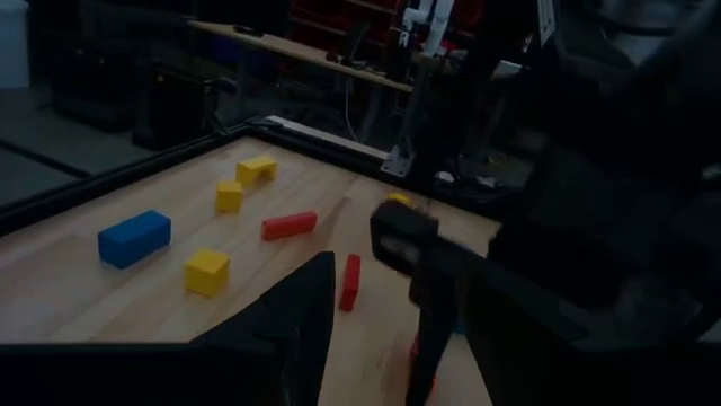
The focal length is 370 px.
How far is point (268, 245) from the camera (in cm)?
44.2
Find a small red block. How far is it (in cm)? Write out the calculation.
Position in the image: (278, 227)
Edges: (261, 231), (317, 220)
Size in pixels = sqrt((317 - 261)^2 + (231 - 220)^2) = 57 px
True size: about 7.5 cm
Depth = focal length * true size / size in pixels = 370 * 7.5 / 57 = 48.7 cm
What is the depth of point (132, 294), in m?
0.327
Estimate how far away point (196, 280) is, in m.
0.341
